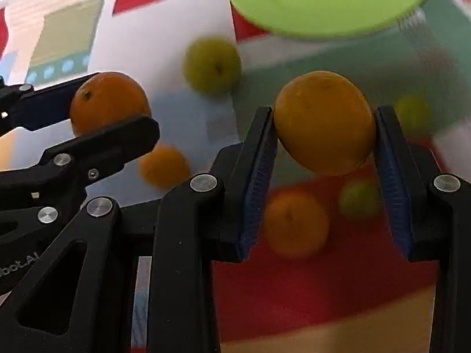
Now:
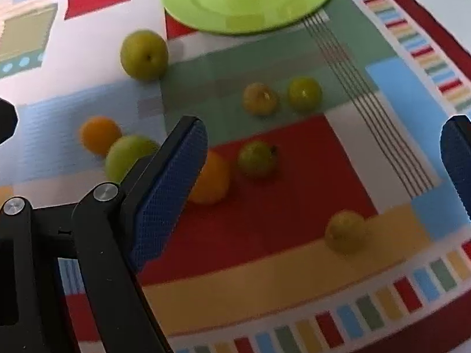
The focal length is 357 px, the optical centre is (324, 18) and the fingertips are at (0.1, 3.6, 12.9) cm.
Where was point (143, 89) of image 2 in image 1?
[212, 104]
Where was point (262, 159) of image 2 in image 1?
[368, 201]
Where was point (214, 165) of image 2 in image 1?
[309, 208]
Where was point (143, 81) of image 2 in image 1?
[211, 95]
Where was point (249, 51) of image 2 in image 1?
[336, 58]
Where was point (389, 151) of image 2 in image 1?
out of view
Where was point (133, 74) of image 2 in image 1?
[200, 87]
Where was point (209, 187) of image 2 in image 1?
[304, 235]
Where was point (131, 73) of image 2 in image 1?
[198, 86]
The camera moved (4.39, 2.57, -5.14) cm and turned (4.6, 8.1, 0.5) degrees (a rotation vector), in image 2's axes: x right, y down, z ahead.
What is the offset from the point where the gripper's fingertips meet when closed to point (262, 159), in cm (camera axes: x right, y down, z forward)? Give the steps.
Match in image 1: (368, 201)
Lens distortion: too large to triangulate
Depth by eye ~ 23.3 cm
Right of the camera ~ -4.3 cm
Down from the camera ~ 9.8 cm
From the fingertips = (right, down, depth) - fingertips = (-4.3, 9.8, 23.3) - (0.1, 3.6, 12.9) = (-4.4, 6.2, 10.4) cm
Would the fingertips close on that exact spot? no
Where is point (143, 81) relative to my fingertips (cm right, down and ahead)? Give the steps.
Match in image 1: (211, 95)
Lens distortion: noticeable, but triangulation still works here
Corrected for the turn = (211, 95) rotated by (-4.6, -8.1, -0.5) degrees = (150, 132)
Parallax in y = 132 - 81 = 51 px
Pixels from centre = 132 - 18 = 114 px
Depth = (focal length * move down - pixels from centre * move ahead) / parallax = (357 * 2.57 - 114 * (-5.14)) / 51 = (917.49 - (-585.96)) / 51 = 1503.45 / 51 = 29.5 cm
Right of the camera ~ -16.7 cm
Down from the camera ~ 5.7 cm
From the fingertips = (right, down, depth) - fingertips = (-16.7, 5.7, 29.5) - (0.1, 3.6, 12.9) = (-16.8, 2.1, 16.6) cm
Would the fingertips close on that exact spot? no
